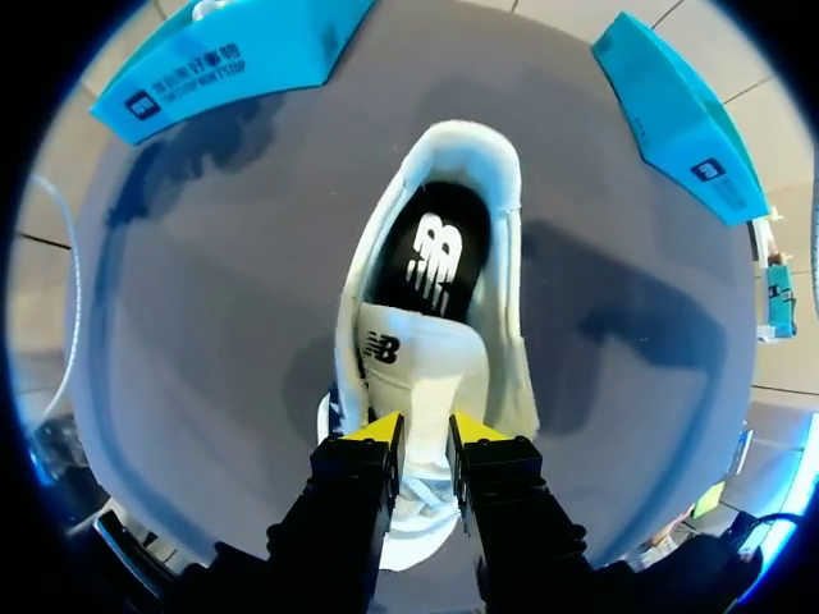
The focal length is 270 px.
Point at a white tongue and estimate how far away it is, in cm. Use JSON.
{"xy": [425, 361], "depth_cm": 10.3}
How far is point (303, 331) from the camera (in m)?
0.19
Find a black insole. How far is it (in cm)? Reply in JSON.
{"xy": [437, 246], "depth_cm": 15.8}
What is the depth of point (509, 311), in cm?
11.3
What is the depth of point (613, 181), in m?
0.23
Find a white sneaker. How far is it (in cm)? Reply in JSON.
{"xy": [428, 329], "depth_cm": 10.2}
